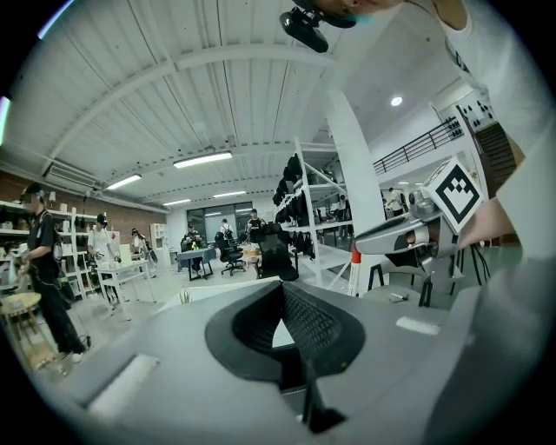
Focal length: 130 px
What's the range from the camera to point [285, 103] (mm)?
Depth: 1612 mm.

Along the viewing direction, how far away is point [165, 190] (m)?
Depth: 3.571 m.

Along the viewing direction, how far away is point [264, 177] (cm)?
Close to 437.5 cm.

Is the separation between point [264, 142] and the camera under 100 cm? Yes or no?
no

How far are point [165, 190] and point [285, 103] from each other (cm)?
That's roughly 447.6 cm.

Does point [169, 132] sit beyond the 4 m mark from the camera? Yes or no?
no

